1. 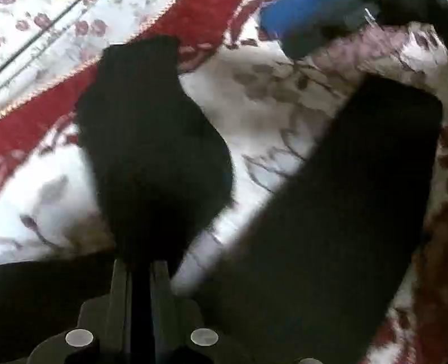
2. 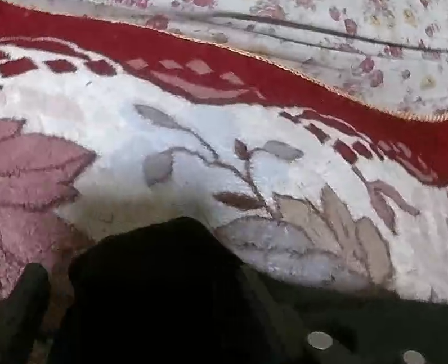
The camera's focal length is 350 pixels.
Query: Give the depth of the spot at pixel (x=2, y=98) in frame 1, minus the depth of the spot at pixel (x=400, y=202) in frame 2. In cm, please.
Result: 6 centimetres
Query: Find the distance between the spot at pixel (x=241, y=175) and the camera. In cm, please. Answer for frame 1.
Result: 27 centimetres
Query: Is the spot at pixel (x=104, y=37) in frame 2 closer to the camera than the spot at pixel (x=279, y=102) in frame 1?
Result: yes
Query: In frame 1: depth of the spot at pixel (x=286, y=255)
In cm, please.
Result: 23 centimetres
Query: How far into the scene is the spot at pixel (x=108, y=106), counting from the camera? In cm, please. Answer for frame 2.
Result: 21 centimetres
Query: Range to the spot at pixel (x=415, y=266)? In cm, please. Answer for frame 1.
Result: 24 centimetres
